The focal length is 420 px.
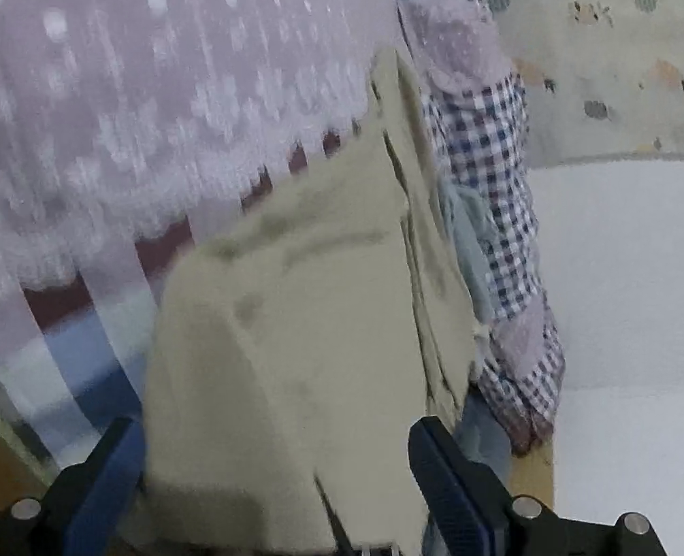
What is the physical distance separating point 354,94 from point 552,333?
140.4 cm

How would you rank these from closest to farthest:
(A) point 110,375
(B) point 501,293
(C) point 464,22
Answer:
1. (A) point 110,375
2. (C) point 464,22
3. (B) point 501,293

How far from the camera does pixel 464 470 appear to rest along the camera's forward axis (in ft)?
0.280

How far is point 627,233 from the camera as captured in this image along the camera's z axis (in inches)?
53.54

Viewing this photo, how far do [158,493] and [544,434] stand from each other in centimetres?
156.1

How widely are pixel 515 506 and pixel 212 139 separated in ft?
0.518

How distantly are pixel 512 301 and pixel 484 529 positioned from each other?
1159mm

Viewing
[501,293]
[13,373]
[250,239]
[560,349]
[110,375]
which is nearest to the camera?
[13,373]

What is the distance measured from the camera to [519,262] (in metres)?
1.086

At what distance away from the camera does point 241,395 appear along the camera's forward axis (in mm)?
138

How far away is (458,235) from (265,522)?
0.813 m

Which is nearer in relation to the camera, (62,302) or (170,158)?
(62,302)

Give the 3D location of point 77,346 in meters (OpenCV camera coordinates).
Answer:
(-0.094, 0.023, 0.126)

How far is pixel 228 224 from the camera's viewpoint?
0.553ft

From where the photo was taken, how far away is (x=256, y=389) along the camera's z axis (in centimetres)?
13.9

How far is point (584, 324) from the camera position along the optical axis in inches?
62.80

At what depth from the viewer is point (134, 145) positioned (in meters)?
0.128

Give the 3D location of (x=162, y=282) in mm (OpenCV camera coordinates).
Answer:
(-68, 1, 147)

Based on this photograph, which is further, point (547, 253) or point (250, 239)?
point (547, 253)

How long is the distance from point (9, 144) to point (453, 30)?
92.0 centimetres

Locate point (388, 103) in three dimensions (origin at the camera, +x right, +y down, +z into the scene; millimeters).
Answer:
(66, -226, 508)

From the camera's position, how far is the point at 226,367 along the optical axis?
0.463 feet

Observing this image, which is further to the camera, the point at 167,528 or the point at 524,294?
the point at 524,294
